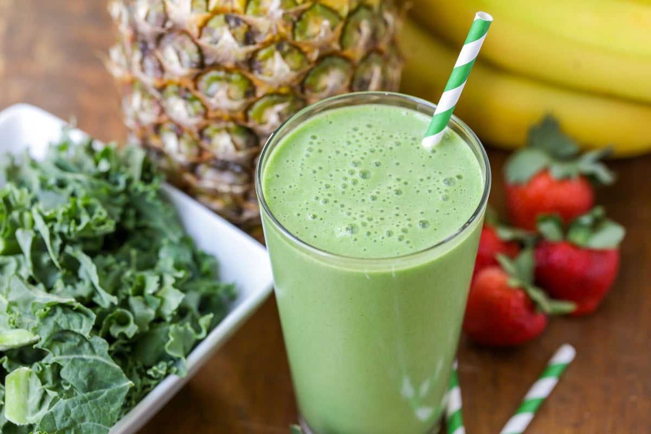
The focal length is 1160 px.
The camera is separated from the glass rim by 0.368 m.
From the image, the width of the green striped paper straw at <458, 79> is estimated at 0.005 m.
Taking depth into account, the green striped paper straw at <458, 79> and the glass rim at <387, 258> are 0.066 m apart.
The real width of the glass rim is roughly 0.078 m.
